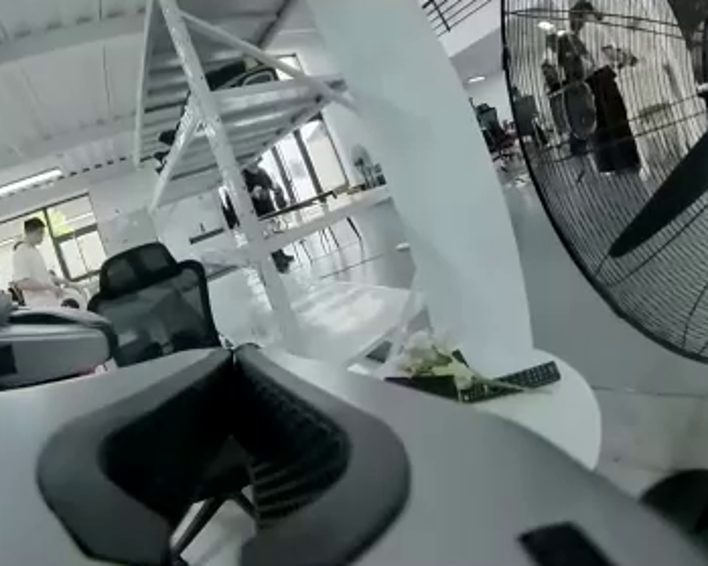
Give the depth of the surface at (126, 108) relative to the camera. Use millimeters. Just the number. 2467
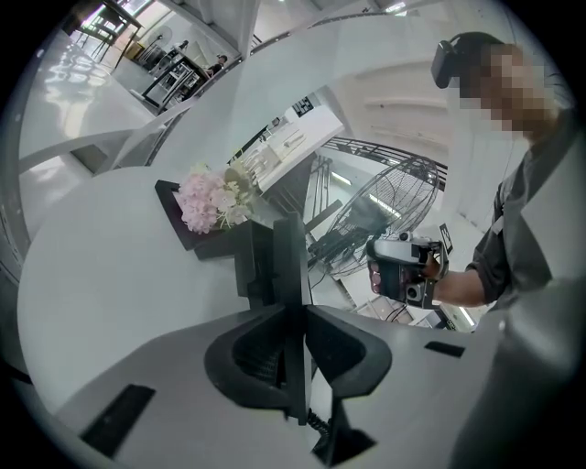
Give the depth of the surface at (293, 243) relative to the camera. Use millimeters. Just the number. 109
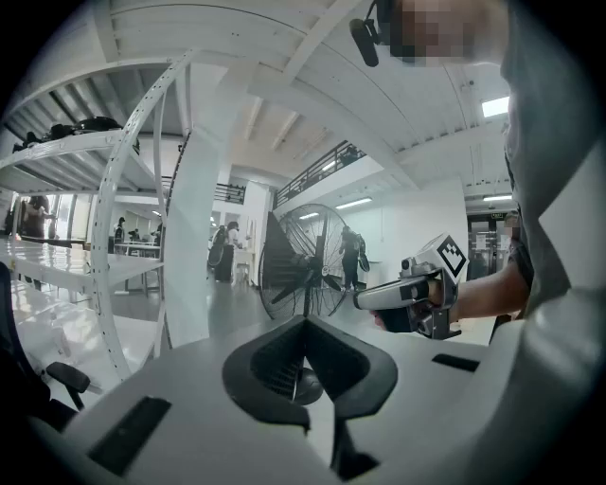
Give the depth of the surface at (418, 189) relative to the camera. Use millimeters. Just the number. 2429
